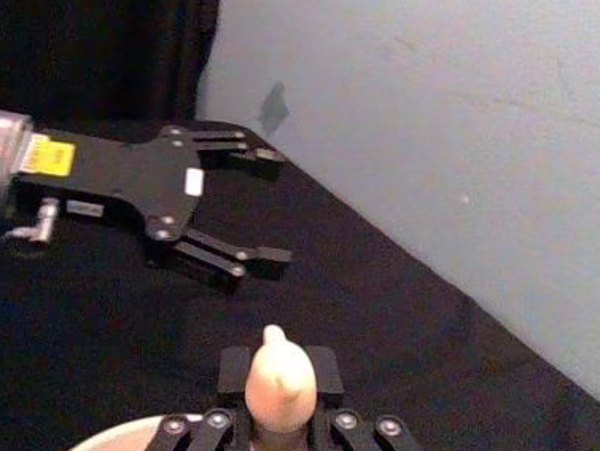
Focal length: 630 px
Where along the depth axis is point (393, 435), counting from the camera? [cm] 13.5 centimeters
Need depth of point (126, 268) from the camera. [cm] 49.4 centimeters
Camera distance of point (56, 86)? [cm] 87.3 centimeters
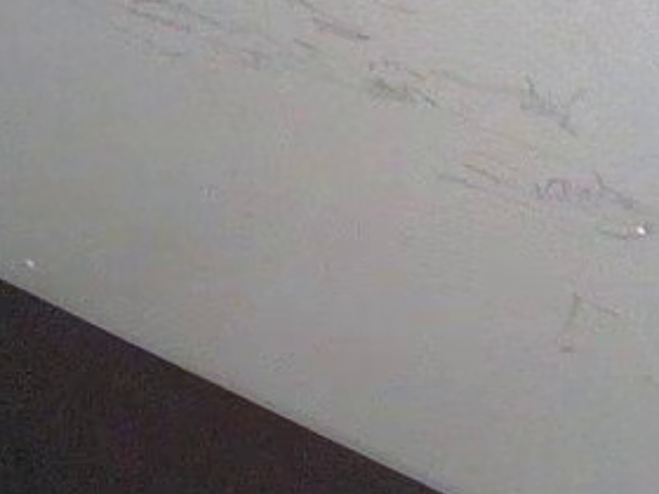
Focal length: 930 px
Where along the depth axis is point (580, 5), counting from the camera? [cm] 36.9 centimeters
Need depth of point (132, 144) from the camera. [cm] 44.0 centimeters
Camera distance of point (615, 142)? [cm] 37.9 centimeters
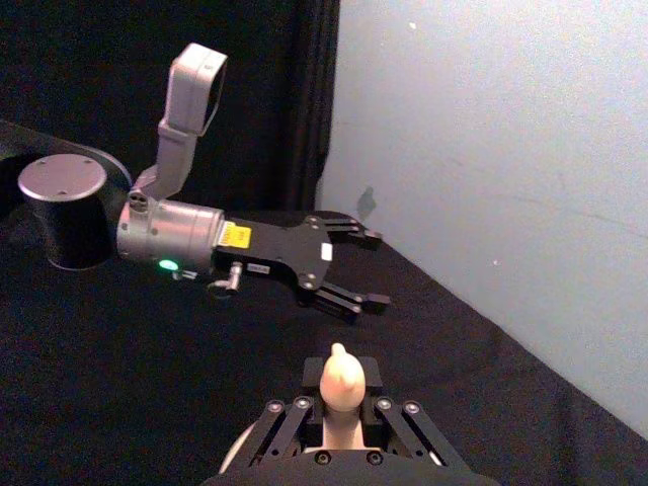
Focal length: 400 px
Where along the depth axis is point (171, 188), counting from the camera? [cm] 28.9 centimeters
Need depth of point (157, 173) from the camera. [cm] 27.7 centimeters
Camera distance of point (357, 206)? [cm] 84.0 centimeters
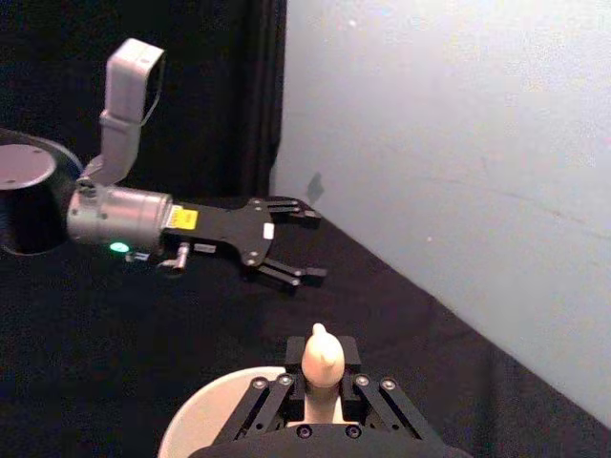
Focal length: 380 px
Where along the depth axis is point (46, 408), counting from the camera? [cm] 29.0 centimeters
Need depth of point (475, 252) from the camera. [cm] 48.0 centimeters
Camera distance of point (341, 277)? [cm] 56.1 centimeters
